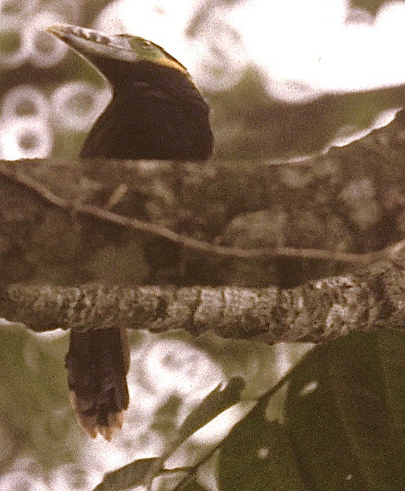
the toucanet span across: 8.2 centimetres.
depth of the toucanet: 59.4 centimetres.
